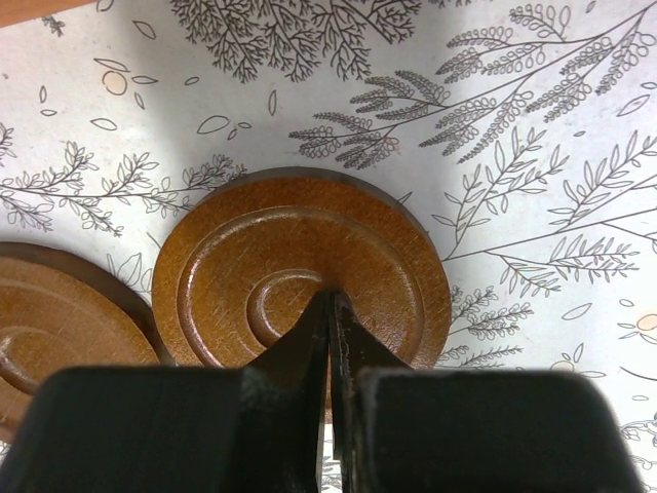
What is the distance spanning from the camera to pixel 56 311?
0.153m

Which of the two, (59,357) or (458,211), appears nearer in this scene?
(458,211)

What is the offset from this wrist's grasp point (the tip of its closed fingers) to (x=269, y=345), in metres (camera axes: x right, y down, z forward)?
(-0.024, 0.018, 0.008)

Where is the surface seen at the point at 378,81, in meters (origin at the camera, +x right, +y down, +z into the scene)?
(0.014, -0.051, 0.121)

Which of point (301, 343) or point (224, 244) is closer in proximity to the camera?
point (301, 343)

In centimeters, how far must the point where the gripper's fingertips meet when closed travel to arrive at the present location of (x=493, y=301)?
6.3

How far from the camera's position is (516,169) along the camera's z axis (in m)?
0.131

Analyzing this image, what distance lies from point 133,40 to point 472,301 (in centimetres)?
14.4

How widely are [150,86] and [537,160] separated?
125 mm

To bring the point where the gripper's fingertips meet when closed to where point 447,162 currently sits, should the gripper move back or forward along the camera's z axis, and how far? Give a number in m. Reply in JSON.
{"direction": "back", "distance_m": 0.018}

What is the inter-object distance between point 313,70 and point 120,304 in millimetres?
110

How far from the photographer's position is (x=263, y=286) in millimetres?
146

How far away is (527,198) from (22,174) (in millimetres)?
174

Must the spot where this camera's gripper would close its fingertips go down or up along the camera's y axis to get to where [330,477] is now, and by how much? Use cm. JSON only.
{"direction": "down", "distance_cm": 3.5}

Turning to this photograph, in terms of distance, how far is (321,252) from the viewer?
14.0 centimetres

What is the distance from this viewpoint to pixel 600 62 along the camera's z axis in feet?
0.381

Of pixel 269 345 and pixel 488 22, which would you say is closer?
pixel 488 22

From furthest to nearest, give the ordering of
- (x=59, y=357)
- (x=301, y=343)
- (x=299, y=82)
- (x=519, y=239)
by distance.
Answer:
(x=59, y=357)
(x=519, y=239)
(x=299, y=82)
(x=301, y=343)

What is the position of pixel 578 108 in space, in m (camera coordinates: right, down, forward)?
(0.076, -0.044, 0.122)

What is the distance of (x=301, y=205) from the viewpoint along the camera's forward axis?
0.133 m

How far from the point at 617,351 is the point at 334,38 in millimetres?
162

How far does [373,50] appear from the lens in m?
0.117

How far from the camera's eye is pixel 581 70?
117 mm

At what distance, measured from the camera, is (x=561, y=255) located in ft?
0.474

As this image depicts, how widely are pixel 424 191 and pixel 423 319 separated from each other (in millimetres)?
47

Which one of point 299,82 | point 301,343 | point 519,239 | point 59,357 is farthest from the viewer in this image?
point 59,357

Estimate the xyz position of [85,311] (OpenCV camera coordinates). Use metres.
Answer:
(-0.094, 0.023, 0.151)
